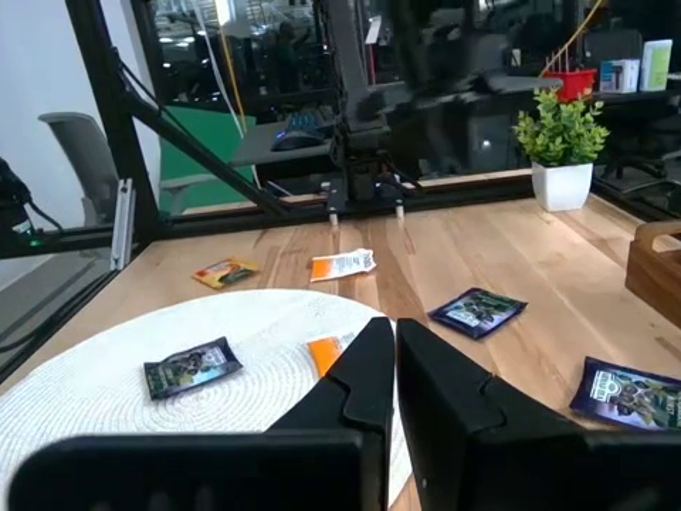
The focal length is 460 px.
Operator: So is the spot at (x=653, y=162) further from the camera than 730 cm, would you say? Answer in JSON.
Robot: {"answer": false}
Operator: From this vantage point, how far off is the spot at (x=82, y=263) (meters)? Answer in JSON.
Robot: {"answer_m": 0.725}
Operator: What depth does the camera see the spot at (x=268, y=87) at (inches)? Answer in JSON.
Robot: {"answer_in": 138.0}
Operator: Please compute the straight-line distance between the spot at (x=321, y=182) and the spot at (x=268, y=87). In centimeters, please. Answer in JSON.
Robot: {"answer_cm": 279.9}
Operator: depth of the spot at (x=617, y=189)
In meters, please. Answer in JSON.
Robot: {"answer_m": 0.666}
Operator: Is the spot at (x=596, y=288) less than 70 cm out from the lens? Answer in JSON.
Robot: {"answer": true}
